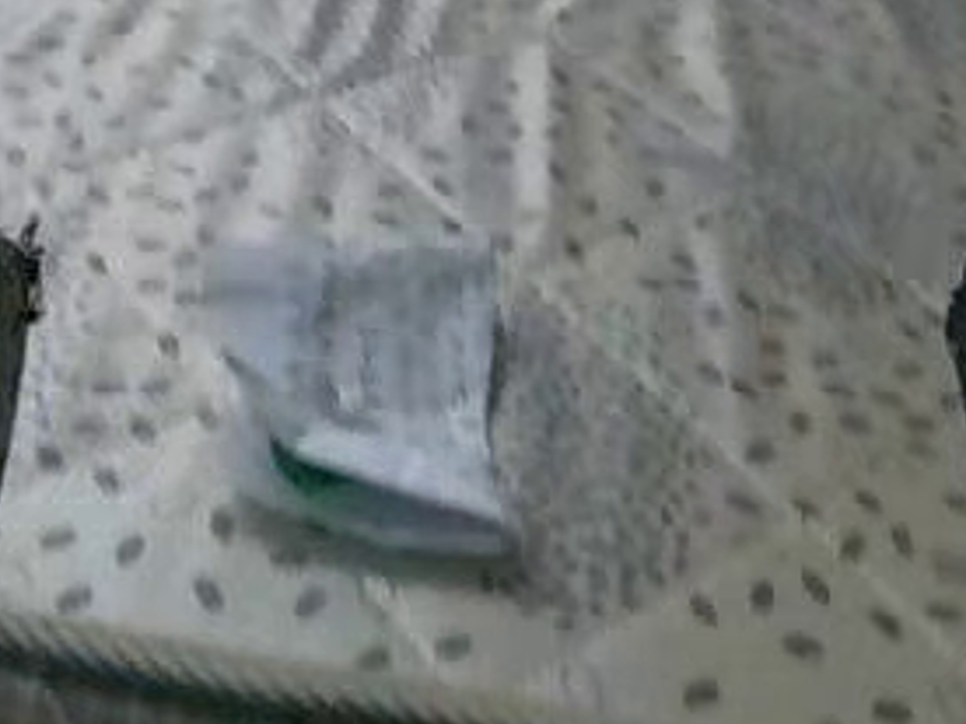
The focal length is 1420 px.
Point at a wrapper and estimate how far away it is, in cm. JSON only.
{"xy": [372, 386], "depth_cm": 34.1}
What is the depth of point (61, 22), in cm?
47.7
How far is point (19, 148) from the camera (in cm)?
42.3
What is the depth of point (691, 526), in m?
0.337
